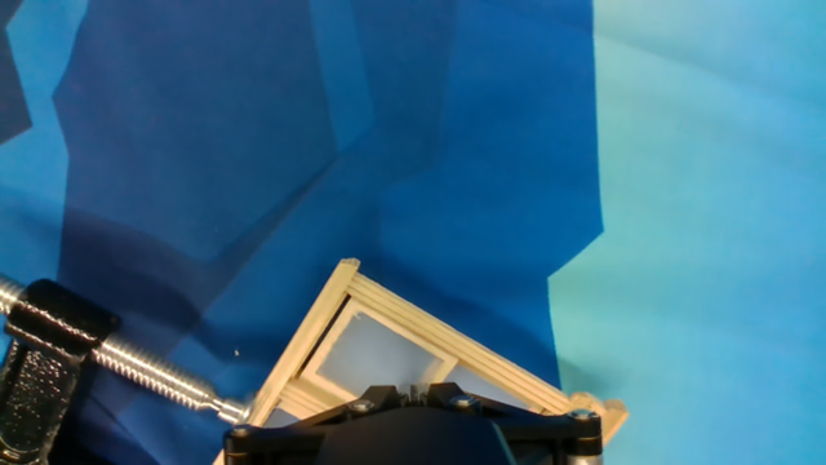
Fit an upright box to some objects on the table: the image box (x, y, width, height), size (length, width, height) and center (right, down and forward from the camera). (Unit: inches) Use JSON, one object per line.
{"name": "wooden window frame", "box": [248, 258, 381, 185], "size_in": [6.7, 3.1, 0.8], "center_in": [0.5, 2.0, 10.6]}

